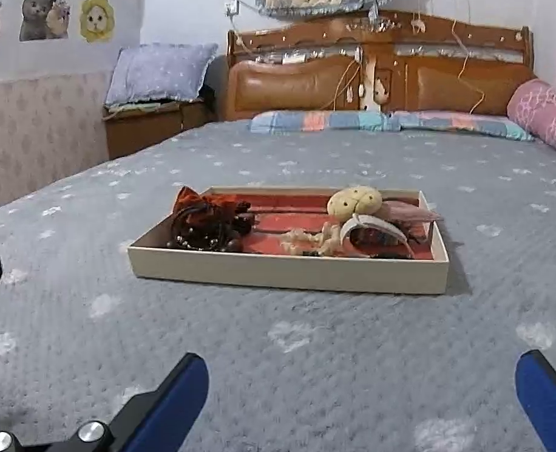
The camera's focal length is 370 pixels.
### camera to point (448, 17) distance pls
approximately 1.743m

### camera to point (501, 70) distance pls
approximately 1.657m

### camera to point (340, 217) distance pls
approximately 0.398m

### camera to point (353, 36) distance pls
approximately 1.919m

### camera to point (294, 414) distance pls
approximately 0.207m

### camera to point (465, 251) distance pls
approximately 0.389m

